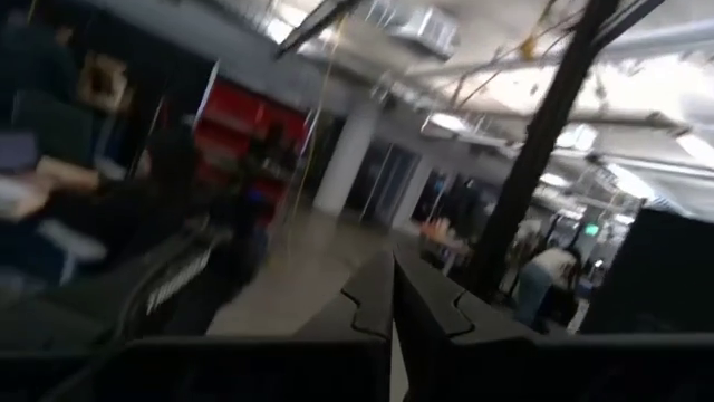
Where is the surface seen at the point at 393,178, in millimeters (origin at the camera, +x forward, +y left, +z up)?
(5520, -510, 399)

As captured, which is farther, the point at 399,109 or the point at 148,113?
the point at 399,109

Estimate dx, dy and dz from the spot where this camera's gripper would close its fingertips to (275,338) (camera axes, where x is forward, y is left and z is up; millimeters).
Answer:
(-75, 18, 6)

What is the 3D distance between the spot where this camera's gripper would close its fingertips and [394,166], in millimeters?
5448

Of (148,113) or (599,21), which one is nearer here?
(599,21)

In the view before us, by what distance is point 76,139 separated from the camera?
2426 millimetres

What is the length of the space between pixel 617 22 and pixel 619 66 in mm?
3233

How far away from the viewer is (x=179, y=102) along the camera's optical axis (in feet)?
11.520

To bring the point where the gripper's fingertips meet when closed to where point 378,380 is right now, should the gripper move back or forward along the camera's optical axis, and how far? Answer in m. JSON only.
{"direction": "back", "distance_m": 0.074}

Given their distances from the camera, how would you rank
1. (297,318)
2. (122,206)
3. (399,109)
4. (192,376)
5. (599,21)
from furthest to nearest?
(399,109), (297,318), (122,206), (599,21), (192,376)

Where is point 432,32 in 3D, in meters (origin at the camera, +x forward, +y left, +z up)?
(3.451, -0.697, 1.645)

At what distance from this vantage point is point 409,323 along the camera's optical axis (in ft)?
0.277

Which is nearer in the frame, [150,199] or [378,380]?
[378,380]

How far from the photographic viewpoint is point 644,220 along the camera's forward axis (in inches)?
68.16

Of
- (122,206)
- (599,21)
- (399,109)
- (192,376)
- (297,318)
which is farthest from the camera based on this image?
(399,109)

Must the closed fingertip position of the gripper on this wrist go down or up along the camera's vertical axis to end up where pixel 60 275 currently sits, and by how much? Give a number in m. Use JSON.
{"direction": "down", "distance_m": 0.257}

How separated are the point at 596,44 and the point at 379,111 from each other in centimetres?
507.8

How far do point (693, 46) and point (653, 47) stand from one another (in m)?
0.203

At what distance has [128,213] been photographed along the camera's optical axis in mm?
1365

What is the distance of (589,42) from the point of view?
1.495 ft

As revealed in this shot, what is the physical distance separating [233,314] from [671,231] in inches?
105.96

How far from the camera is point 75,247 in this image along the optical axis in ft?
4.221

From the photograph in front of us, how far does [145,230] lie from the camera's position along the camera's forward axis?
1371mm

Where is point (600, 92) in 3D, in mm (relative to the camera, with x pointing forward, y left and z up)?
(3359, -2265, 1053)

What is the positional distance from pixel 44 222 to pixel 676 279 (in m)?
2.526

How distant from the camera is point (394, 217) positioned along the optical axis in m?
5.586

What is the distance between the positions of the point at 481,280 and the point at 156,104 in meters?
3.763
